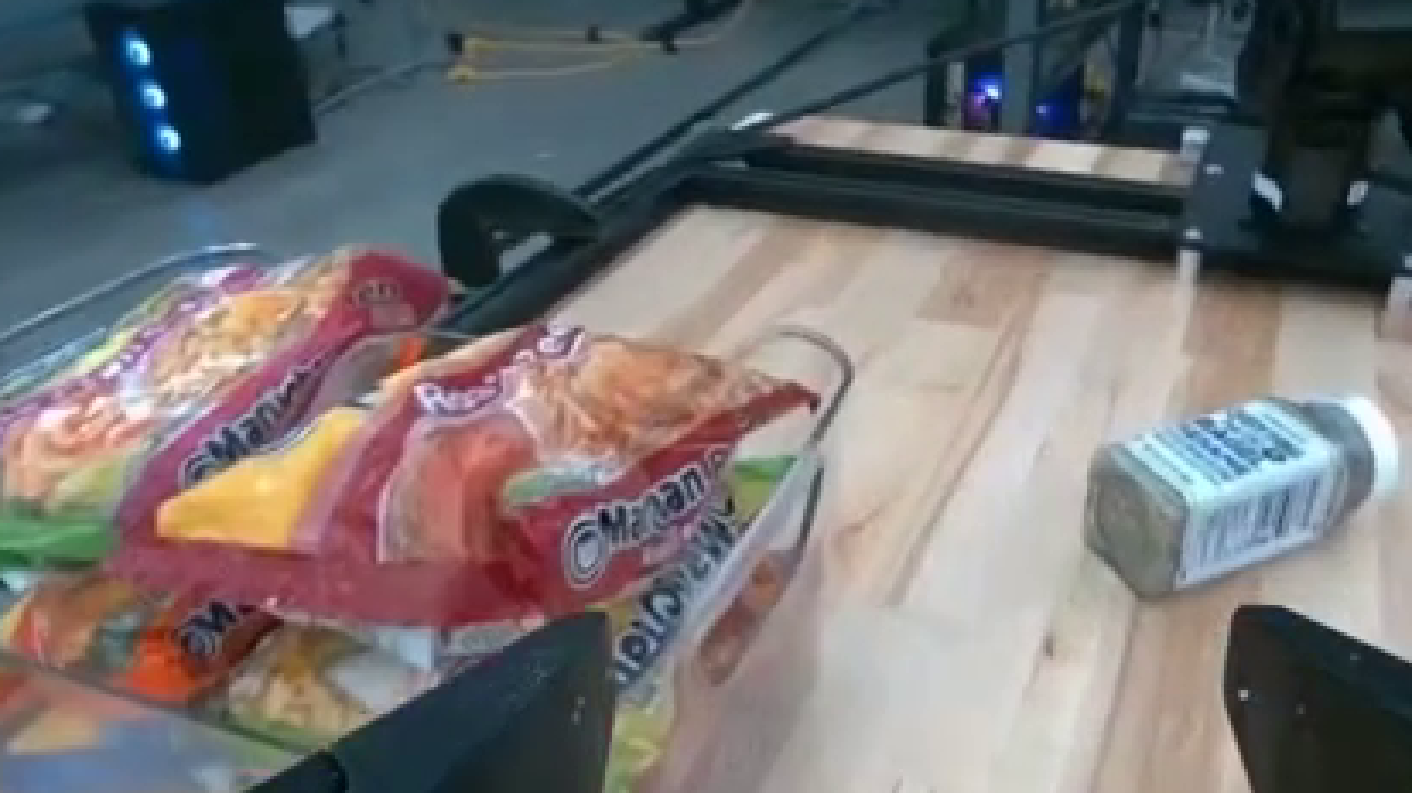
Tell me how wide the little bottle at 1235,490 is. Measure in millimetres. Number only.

57

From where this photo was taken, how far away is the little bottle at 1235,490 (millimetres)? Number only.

370

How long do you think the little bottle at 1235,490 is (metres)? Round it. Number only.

0.12

